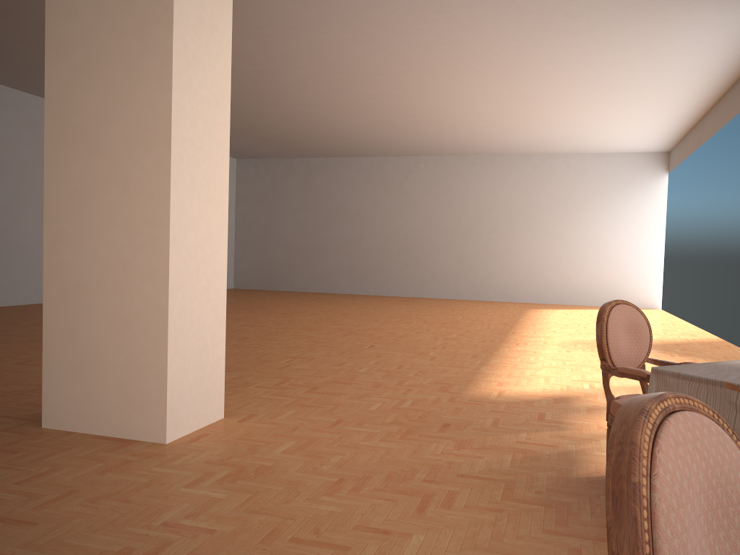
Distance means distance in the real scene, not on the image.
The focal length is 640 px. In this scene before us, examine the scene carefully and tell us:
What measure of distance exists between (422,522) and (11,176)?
11.8 m

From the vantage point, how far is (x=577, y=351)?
8.13 meters

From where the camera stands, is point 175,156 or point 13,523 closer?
point 13,523

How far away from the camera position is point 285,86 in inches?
434

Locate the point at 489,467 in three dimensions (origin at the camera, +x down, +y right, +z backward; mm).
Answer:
(988, 650, -3481)

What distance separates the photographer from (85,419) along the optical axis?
3.87 metres

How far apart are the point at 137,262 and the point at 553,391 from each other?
3.64 m

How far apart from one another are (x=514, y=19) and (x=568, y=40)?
3.52 ft

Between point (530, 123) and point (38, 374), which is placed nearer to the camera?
point (38, 374)

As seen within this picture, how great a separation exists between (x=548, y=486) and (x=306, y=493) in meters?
1.21

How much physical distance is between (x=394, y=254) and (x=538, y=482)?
50.0ft

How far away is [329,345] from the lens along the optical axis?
796 centimetres

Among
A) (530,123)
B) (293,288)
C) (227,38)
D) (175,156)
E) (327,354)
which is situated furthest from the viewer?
(293,288)

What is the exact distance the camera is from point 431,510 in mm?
2857

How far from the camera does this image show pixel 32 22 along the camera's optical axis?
8268mm

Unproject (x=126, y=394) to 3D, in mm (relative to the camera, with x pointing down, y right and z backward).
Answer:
(642, -1435, -3780)

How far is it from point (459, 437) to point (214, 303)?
5.87 ft

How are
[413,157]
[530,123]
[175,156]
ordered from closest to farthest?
[175,156] → [530,123] → [413,157]

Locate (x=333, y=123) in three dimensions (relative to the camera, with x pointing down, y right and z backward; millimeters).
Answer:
(-3537, -800, -14047)

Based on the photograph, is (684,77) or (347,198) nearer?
(684,77)

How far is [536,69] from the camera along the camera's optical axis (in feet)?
31.4

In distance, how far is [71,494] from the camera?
2.91 m

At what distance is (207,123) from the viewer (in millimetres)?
3990
